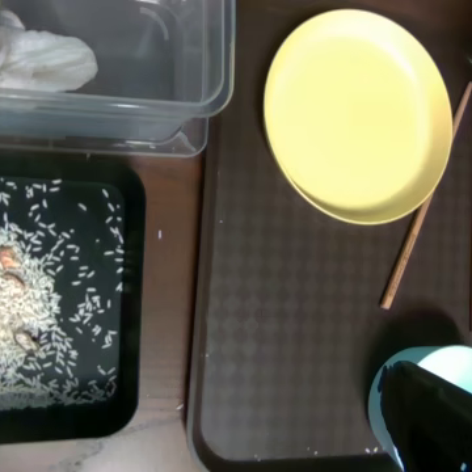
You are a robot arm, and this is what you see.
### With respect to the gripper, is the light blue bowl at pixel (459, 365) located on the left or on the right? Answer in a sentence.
Relative to the gripper, the light blue bowl at pixel (459, 365) is on the right.

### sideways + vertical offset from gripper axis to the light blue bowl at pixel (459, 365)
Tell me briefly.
It's 24.4 cm to the right and 19.4 cm down.

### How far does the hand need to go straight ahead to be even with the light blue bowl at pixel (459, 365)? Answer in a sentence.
Along the gripper's pointing direction, the light blue bowl at pixel (459, 365) lies ahead of the fingertips by 21.5 cm.

